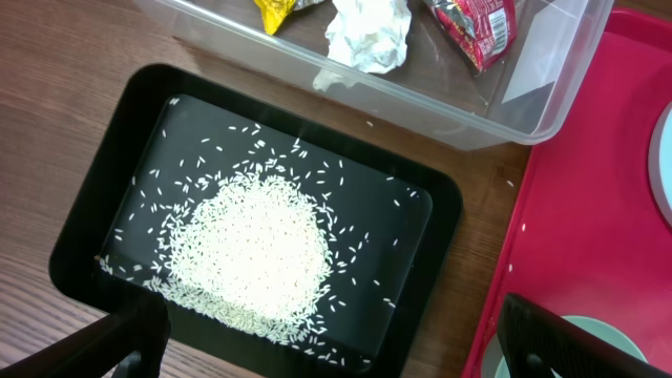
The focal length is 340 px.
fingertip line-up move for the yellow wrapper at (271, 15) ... 2.1 inches left, 3.1 inches up
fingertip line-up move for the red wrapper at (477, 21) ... 4.1 inches right, 2.9 inches up
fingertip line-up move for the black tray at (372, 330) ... 1.2 inches right, 6.2 inches down
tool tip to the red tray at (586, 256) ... 11.6 inches
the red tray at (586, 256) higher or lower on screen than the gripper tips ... higher
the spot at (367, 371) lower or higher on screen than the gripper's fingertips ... lower
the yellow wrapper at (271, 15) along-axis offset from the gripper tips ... 9.9 inches
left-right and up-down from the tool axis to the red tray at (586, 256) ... 8.5 inches right, 4.3 inches down
